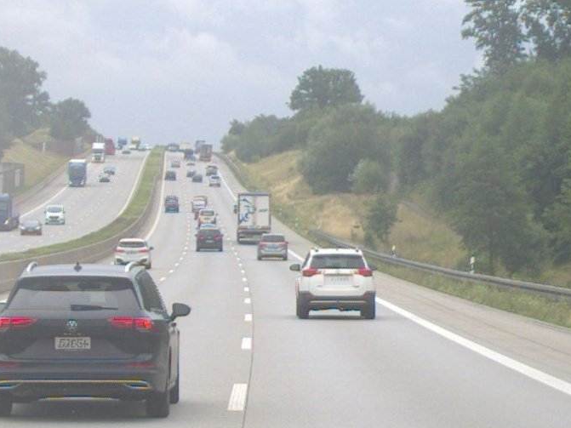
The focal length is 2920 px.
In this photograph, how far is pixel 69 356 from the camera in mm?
24629

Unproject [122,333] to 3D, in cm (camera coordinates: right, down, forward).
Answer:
(-138, 101, 2474)

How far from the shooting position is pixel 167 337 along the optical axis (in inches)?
980

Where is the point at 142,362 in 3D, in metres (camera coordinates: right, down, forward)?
(-1.22, 1.26, 24.74)

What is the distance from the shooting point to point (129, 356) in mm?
24723

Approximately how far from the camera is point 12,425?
25772 millimetres

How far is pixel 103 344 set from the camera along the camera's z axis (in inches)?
969

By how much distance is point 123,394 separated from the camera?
975 inches

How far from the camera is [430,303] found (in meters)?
78.5

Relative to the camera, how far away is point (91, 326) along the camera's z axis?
2469 centimetres

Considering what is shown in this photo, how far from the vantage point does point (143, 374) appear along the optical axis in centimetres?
2441
